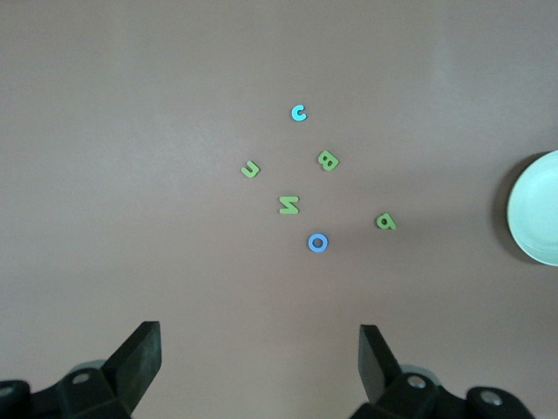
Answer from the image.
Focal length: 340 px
Robot, how far forward along the tool axis is the green letter at (288, 201) from your fingertips?
About 0.431 m.
How far is the green letter at (288, 201) displaced sideways from the gripper fingers?
About 0.021 m right.
In the image seen by the wrist camera, must the arm shift upward or downward to aim at the green letter at (288, 201)?
Looks like up.
